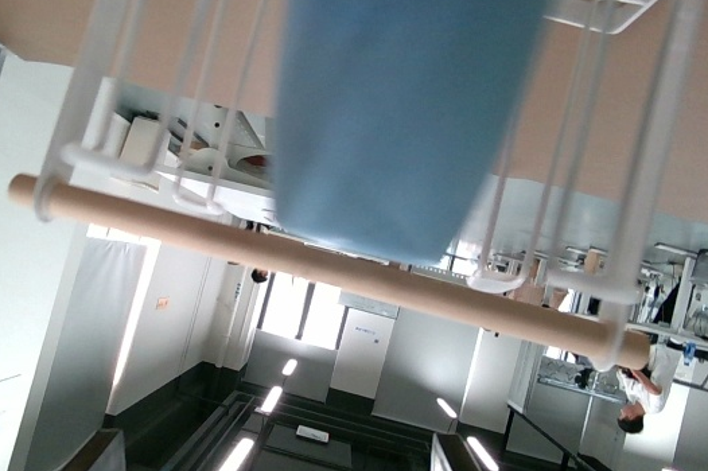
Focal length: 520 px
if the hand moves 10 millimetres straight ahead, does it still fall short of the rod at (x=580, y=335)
yes
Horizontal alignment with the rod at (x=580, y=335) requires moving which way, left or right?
right
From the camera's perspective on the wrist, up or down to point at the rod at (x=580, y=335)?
up
